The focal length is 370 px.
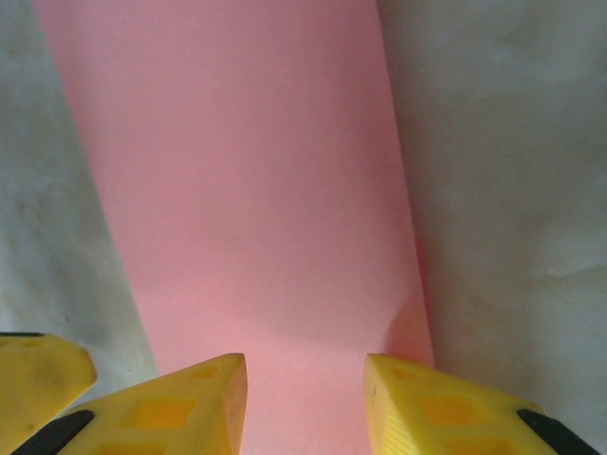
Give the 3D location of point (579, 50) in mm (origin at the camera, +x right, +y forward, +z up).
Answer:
(49, 65, 32)

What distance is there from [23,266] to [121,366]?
0.328 feet

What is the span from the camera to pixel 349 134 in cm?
8.9

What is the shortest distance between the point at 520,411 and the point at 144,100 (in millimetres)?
133

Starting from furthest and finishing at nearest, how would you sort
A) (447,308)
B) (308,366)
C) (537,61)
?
1. (308,366)
2. (447,308)
3. (537,61)

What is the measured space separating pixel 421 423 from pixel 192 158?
98 millimetres

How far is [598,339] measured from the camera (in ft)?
0.25

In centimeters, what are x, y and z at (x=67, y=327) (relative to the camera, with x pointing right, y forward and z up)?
(-13.8, 21.6, -5.6)

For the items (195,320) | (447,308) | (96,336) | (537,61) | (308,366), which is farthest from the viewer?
(96,336)

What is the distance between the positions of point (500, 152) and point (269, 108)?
57 millimetres

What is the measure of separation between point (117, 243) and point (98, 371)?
0.308 ft

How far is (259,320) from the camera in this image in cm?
12.3

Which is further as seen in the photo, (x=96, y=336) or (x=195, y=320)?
(x=96, y=336)

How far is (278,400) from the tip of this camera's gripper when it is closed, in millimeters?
42

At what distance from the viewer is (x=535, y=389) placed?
85 mm

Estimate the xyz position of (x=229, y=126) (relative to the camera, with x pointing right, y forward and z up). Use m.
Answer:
(-0.021, 0.108, 0.030)

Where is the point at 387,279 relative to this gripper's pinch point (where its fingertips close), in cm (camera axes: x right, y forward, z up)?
(2.0, 0.1, 2.3)

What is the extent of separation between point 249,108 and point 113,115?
0.07 meters

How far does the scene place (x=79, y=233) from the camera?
179 mm

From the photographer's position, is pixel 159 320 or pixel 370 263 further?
pixel 159 320

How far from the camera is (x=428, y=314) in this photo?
94 millimetres

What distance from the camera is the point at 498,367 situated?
0.288 feet

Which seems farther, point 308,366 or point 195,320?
point 195,320

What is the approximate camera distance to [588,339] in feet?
0.25

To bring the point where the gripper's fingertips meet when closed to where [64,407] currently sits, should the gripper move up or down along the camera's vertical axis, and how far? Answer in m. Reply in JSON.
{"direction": "down", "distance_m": 0.036}

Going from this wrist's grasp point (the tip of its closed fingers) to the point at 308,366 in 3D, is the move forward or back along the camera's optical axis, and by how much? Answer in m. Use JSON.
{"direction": "forward", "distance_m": 0.022}

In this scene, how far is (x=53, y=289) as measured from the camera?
8.40 inches
